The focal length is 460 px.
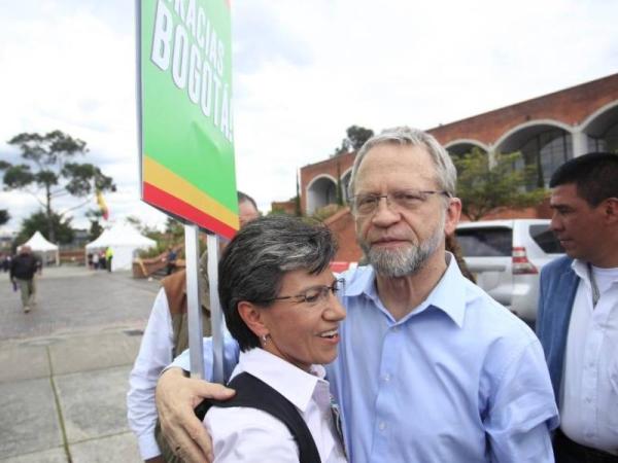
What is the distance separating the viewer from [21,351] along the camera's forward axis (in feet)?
23.5

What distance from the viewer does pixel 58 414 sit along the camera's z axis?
15.0 ft

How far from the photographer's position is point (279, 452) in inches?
39.1

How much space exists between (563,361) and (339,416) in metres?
1.10

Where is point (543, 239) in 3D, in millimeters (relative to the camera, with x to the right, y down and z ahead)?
(3231, 107, 6352)

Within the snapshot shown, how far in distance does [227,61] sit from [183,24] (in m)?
0.38

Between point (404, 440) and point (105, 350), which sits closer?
point (404, 440)

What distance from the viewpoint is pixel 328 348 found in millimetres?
1244

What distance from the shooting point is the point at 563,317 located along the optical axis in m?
1.98

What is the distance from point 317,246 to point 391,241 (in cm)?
34

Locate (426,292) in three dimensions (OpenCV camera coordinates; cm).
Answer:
(40, 21, 154)

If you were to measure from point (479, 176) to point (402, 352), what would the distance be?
17.2m

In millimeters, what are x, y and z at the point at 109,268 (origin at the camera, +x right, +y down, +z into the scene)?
(-13340, 2447, 30828)

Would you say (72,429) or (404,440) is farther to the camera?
(72,429)

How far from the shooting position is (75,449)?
12.5ft

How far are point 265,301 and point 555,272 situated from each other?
1610 mm

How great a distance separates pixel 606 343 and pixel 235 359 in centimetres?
141

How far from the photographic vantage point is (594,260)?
6.65 ft

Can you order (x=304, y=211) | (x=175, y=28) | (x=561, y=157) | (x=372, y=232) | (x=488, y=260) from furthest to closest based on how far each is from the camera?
(x=304, y=211), (x=561, y=157), (x=488, y=260), (x=372, y=232), (x=175, y=28)

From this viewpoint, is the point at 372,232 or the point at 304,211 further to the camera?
the point at 304,211

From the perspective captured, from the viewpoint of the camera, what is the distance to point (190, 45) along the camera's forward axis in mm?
1217

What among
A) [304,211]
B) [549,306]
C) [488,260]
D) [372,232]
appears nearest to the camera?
[372,232]

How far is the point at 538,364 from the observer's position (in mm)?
1289
